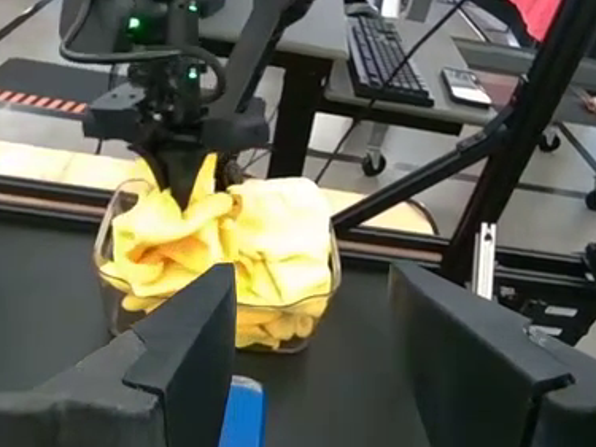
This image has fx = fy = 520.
Q: Estimate how far from the lens the spot at pixel (193, 198) is.
A: 52.1 centimetres
Q: Estimate how far from the lens the spot at pixel (69, 85) is.
A: 259.5 centimetres
Q: Estimate how far from the lens the spot at pixel (315, 225) is.
A: 56.5 centimetres
Q: Estimate how far from the lens the spot at pixel (557, 239) is.
A: 238.5 centimetres
Q: Estimate how far from the lens the spot at pixel (310, 379) is.
A: 56.4 centimetres
